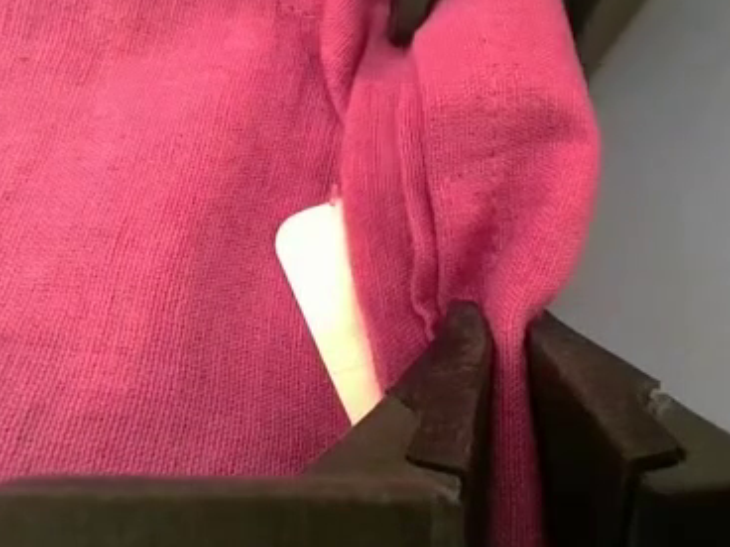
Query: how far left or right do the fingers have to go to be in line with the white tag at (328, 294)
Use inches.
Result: left 1.2
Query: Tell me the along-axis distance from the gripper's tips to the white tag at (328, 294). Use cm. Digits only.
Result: 1.0
